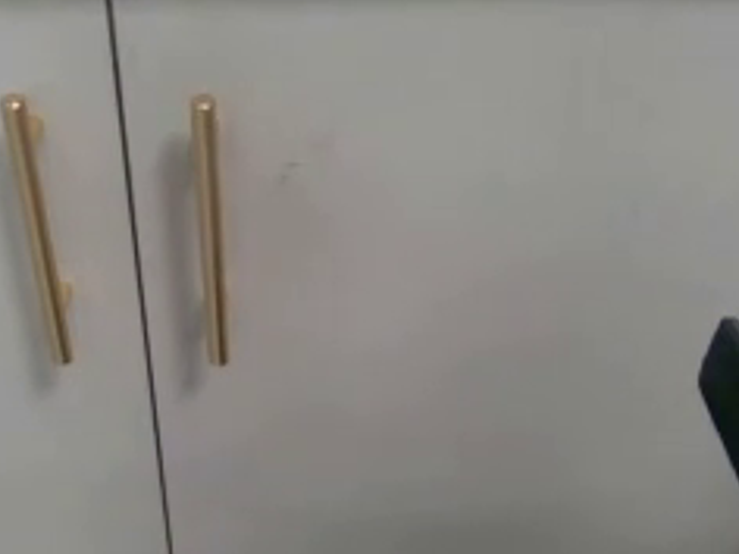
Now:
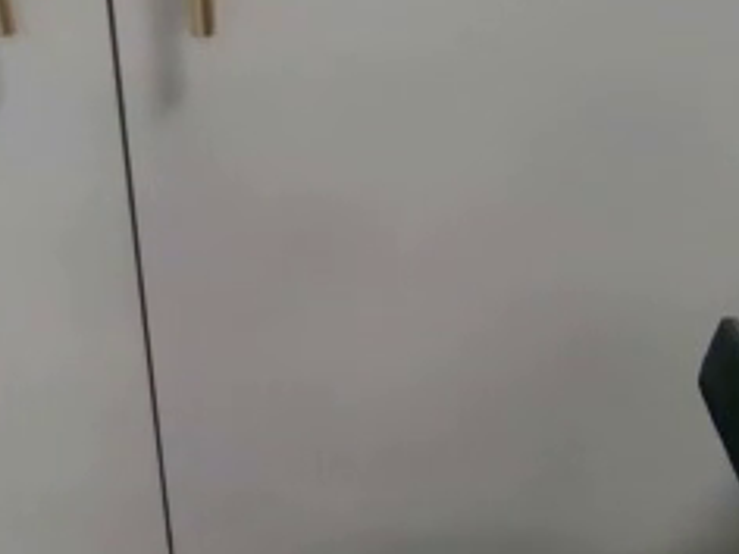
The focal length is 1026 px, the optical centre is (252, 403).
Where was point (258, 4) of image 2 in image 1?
[260, 330]
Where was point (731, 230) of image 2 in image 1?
[646, 468]
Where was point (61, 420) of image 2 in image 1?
out of view
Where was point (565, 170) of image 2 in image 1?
[508, 431]
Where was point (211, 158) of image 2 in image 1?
[222, 425]
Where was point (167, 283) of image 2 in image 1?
[185, 506]
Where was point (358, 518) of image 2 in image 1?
out of view
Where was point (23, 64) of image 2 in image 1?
[74, 367]
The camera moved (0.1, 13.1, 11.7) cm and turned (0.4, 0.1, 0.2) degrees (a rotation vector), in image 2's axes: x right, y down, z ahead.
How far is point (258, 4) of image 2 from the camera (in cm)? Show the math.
Same point in image 1: (260, 330)
Lens distortion: small
With the camera's turn undone = (260, 330) rotated by (-0.4, -0.1, -0.2) degrees = (258, 337)
Disparity in y = 337 - 4 = 333 px
Pixels from centre = 337 - 403 = -66 px
Depth = (focal length × move down - pixels from centre × move ahead) / disparity = (1026 × 13.1 - (-66) × 11.7) / 333 = (13440.6 - (-772.2)) / 333 = 14212.8 / 333 = 42.7 cm
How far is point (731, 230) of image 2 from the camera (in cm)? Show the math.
Same point in image 1: (646, 468)
Lens distortion: small
With the camera's turn undone = (646, 468) rotated by (-0.4, -0.1, -0.2) degrees = (644, 474)
Disparity in y = 474 - 230 = 244 px
Pixels from centre = 474 - 403 = 71 px
Depth = (focal length × move down - pixels from centre × move ahead) / disparity = (1026 × 13.1 - 71 × 11.7) / 244 = (13440.6 - 830.7) / 244 = 12609.9 / 244 = 51.7 cm
